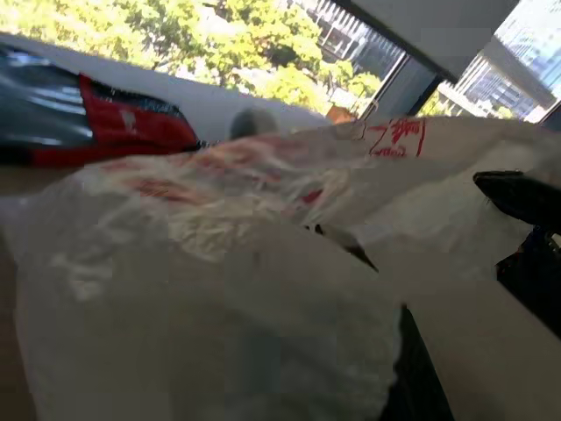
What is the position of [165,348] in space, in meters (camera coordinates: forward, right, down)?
(0.089, -0.029, 0.036)

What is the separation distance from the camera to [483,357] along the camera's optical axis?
18.6 cm

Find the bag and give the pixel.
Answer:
[218, 263]

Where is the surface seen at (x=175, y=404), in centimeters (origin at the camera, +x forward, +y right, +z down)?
(8.7, -2.6, 4.9)

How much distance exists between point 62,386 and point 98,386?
1.2 cm

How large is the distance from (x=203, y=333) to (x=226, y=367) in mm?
10

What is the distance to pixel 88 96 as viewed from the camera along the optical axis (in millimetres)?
374

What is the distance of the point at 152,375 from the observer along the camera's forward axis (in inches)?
3.52

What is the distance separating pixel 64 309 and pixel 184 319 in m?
0.040

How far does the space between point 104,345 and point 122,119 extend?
0.335 metres

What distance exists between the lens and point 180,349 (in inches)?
3.47

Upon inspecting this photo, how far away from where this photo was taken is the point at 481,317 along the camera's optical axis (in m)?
0.200

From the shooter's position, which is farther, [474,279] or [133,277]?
[474,279]

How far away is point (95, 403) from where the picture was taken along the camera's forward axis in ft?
0.301

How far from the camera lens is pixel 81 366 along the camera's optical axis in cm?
9.5

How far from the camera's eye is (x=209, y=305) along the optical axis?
9.1 cm

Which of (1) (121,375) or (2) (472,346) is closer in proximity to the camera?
(1) (121,375)
